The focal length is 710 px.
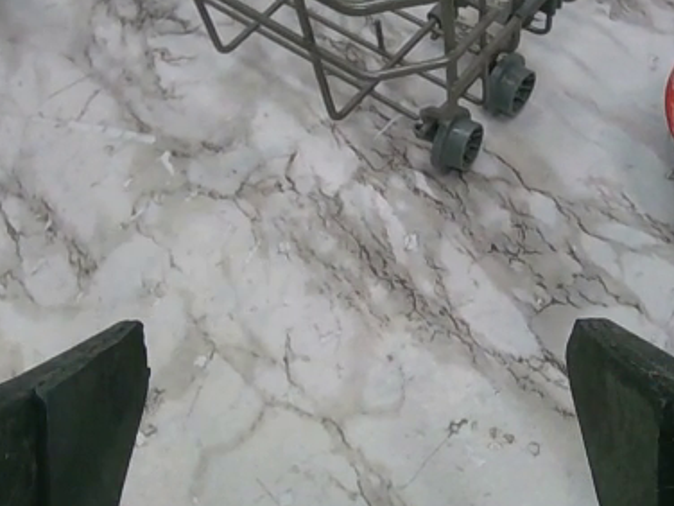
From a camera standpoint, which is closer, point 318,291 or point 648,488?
point 648,488

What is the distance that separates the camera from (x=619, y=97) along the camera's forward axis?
0.392m

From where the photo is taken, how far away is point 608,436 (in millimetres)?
122

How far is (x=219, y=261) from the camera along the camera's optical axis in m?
0.387

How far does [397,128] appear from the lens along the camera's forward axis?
40.9 centimetres

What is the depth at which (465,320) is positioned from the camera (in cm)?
34.7

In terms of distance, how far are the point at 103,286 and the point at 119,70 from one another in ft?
0.515

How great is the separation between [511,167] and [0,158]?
0.311 m

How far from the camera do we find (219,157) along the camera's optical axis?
1.382ft

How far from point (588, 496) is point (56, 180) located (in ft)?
1.122

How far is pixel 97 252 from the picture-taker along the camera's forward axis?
1.325ft

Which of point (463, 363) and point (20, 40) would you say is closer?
point (463, 363)

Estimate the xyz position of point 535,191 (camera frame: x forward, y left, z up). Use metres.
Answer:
(0.374, -0.107, 0.033)

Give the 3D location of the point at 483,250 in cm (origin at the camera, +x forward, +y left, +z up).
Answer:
(36.3, -7.6, 0.1)

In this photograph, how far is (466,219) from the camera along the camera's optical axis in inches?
14.68

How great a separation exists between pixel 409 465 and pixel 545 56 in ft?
0.828

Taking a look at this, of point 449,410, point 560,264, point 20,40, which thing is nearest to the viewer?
point 449,410

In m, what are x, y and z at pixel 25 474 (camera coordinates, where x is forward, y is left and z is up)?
(0.101, 0.043, -0.031)

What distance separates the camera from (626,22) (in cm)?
41.7

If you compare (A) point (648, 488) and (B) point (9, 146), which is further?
(B) point (9, 146)

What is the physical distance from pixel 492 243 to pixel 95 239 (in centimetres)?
22.1

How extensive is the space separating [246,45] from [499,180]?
0.629 feet

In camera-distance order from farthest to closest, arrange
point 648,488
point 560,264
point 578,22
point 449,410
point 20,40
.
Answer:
point 20,40
point 578,22
point 560,264
point 449,410
point 648,488
